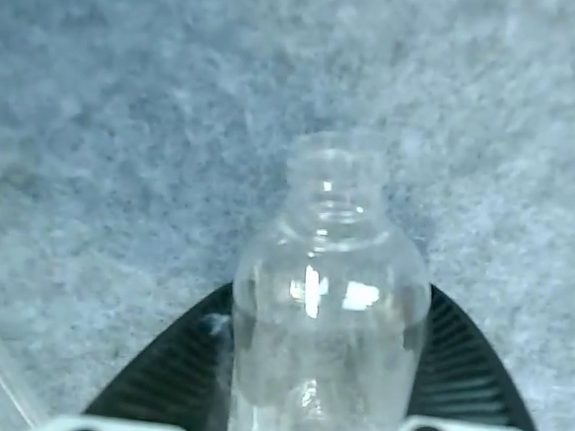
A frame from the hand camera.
Please report the distance between the lens and the spot at pixel (x=0, y=73).
A. 6.7 cm B. 4.3 cm C. 16.3 cm D. 10.4 cm
Answer:
D. 10.4 cm
Camera-to-spot at pixel (x=230, y=50) range?
A. 6.9 cm B. 9.8 cm
Answer:
B. 9.8 cm
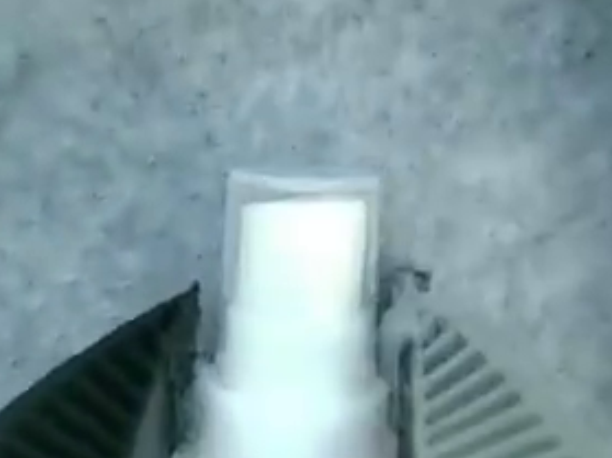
Please report the distance between the lens and the spot at pixel (x=211, y=437).
A. 6.7 cm B. 3.9 cm C. 11.6 cm D. 2.2 cm
Answer:
C. 11.6 cm
Camera-to-spot at pixel (x=569, y=266) range?
A. 18.6 cm B. 12.3 cm C. 8.1 cm D. 28.2 cm
Answer:
B. 12.3 cm
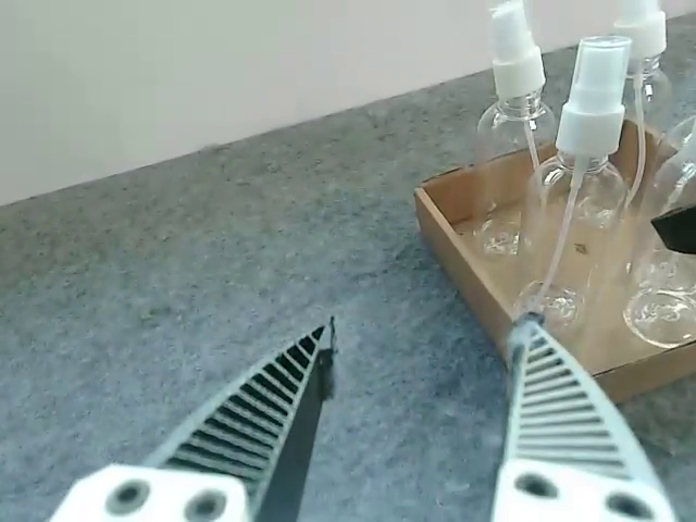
Please report the distance between the lens and the spot at pixel (x=216, y=378).
A. 89.9 cm B. 50.2 cm C. 28.1 cm
Answer:
C. 28.1 cm
Camera-to-spot at pixel (x=250, y=315) range?
A. 31.0 cm B. 19.8 cm C. 48.5 cm D. 75.9 cm
Answer:
A. 31.0 cm
